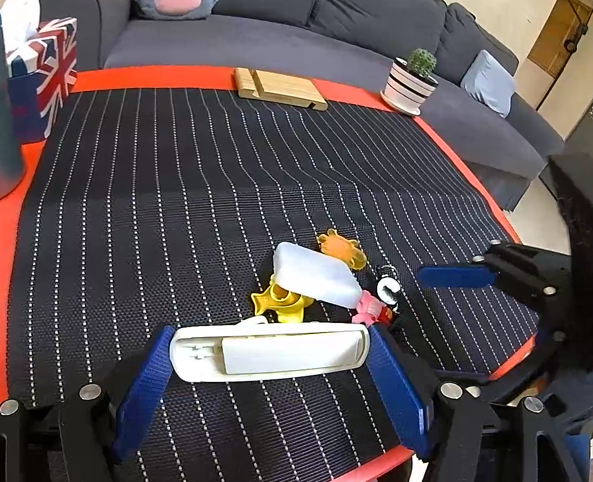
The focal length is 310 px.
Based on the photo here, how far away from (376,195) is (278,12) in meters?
0.987

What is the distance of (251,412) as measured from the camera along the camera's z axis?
155 mm

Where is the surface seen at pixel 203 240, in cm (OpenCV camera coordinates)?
(-6.7, -0.1, 21.7)

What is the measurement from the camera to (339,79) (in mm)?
658

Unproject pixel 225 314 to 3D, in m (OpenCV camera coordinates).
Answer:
(-0.045, 0.047, 0.189)

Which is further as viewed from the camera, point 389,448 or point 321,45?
point 321,45

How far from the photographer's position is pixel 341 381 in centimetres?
18.4

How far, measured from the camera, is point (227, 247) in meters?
0.220

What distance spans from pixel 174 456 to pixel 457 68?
171.0 cm

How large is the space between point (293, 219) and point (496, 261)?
164 mm

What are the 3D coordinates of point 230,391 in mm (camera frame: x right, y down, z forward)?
(-37, 86, 159)

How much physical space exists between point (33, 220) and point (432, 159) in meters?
0.512

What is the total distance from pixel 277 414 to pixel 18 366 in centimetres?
16.1

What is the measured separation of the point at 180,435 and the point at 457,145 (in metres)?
1.161

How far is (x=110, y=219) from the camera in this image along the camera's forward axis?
19.6 centimetres

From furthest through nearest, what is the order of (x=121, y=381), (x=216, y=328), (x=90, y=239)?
1. (x=90, y=239)
2. (x=216, y=328)
3. (x=121, y=381)

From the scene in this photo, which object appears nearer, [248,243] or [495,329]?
[248,243]

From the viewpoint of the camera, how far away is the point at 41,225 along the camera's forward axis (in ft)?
0.562

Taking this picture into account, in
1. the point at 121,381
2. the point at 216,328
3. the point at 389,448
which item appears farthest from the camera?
the point at 389,448

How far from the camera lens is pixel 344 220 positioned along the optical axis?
276 millimetres

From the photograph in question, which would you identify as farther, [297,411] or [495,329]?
[495,329]

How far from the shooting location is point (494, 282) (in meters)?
0.177

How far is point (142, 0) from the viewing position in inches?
23.61
